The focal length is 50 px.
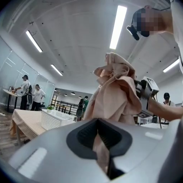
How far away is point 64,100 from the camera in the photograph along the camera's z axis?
5653mm

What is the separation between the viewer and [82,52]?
8.490ft

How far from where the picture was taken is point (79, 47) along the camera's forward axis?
229.9 centimetres

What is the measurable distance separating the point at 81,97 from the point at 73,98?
2.927 ft

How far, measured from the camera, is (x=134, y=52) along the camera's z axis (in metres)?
1.552

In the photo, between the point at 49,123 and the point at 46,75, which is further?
the point at 46,75

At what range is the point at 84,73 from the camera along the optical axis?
431.0 centimetres

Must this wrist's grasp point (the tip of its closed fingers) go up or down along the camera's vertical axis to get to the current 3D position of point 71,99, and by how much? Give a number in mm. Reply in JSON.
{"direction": "down", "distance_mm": 812}

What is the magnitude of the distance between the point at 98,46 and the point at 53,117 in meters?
2.962

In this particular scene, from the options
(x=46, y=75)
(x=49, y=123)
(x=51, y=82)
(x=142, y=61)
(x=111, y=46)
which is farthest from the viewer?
(x=51, y=82)

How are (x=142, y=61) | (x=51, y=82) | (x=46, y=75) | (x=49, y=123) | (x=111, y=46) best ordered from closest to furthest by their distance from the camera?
(x=49, y=123), (x=111, y=46), (x=142, y=61), (x=46, y=75), (x=51, y=82)

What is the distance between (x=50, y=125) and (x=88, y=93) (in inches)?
153.57

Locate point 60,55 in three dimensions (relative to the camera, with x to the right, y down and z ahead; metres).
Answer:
(-2.007, -2.281, 2.890)

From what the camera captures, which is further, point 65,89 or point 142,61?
point 65,89

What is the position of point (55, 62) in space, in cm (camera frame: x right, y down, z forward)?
(-265.7, -211.3, 330.8)

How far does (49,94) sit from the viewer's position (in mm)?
4037

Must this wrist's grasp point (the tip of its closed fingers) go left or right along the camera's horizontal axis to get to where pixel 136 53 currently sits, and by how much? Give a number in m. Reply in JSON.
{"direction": "right", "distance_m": 1.839}

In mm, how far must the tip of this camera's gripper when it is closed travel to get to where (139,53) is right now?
2745

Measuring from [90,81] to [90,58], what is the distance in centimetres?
201.1

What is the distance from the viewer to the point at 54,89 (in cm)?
443.1

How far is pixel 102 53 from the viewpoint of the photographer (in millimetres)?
2450

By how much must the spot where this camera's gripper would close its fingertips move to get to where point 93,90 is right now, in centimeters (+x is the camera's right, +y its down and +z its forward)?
(11.3, -15.5, 427.2)

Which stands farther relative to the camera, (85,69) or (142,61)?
(85,69)

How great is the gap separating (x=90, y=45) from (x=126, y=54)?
1778 millimetres

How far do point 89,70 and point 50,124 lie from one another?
4.108 meters

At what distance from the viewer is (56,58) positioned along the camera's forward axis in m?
2.771

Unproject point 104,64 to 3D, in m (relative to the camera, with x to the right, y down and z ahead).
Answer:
(0.781, -1.732, 3.118)
